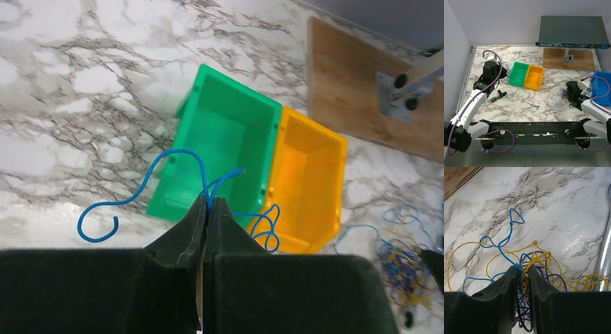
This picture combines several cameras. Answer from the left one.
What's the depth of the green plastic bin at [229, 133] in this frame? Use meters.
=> around 0.404 meters
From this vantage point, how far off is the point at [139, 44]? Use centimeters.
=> around 37.6 centimeters
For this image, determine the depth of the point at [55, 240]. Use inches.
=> around 11.5 inches
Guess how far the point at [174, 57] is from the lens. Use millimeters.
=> around 395 millimeters
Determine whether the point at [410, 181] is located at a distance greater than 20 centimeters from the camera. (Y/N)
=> Y
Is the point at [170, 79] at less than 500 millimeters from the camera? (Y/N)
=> Y
